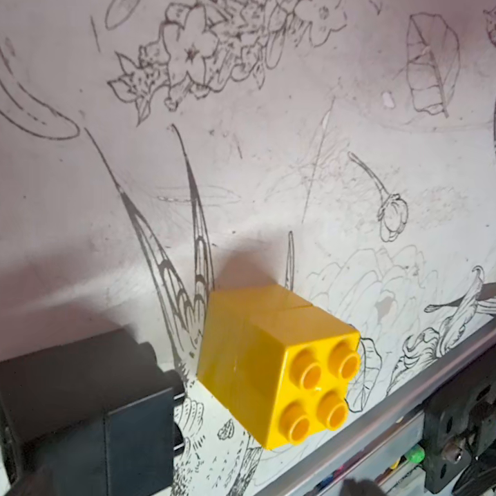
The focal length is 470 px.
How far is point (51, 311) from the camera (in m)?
0.129
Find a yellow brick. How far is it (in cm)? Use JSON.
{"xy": [280, 362], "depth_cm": 13.1}
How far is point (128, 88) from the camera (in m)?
0.123
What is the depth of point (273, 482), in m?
0.212
